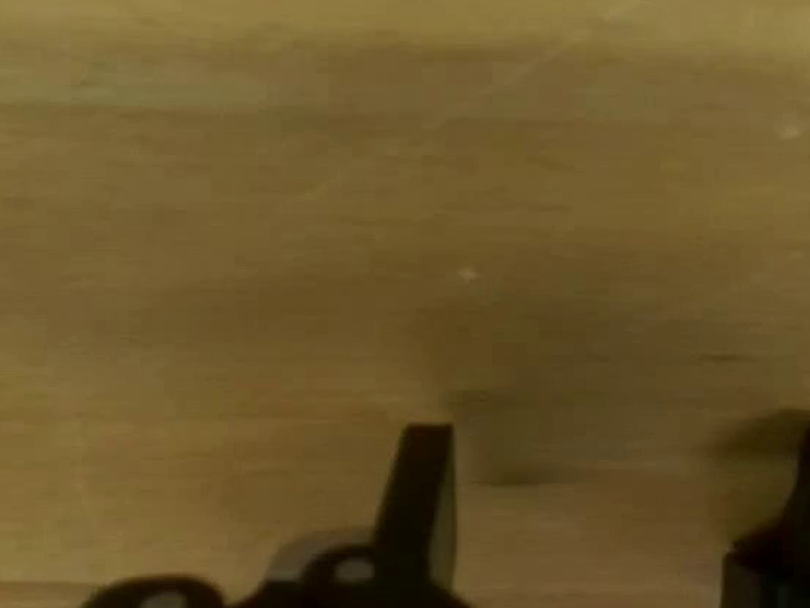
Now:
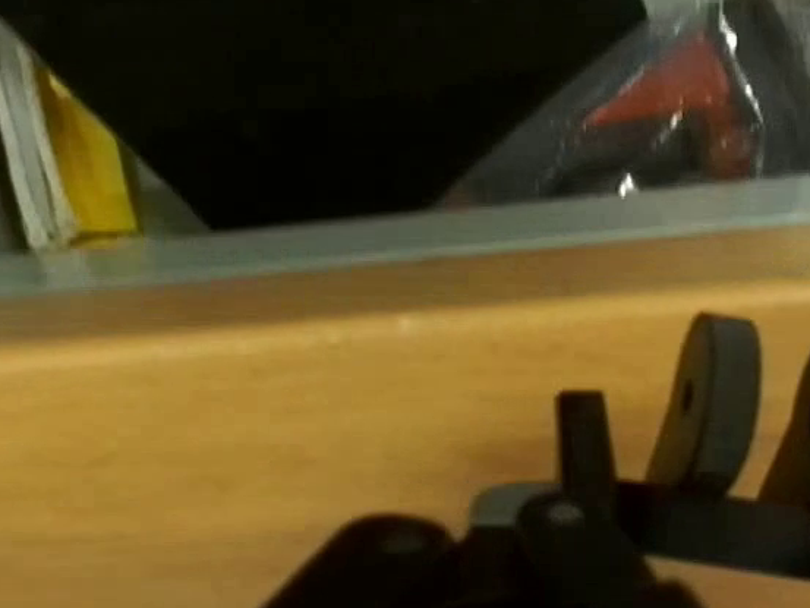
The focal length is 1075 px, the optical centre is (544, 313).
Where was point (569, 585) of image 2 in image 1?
on the gripper
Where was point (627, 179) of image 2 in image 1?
out of view
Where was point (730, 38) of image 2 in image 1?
out of view
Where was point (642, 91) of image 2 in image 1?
out of view
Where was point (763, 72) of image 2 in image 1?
out of view
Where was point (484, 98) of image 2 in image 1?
out of view
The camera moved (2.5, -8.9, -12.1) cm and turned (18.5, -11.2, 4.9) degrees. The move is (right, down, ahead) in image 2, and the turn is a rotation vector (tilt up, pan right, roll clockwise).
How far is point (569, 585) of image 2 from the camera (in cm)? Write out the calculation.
In image 1: it moves with the camera, so can't triangulate
Estimated depth ≈ 10.7 cm
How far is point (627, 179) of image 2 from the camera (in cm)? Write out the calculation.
In image 1: out of view, so can't triangulate
Estimated depth ≈ 30.5 cm
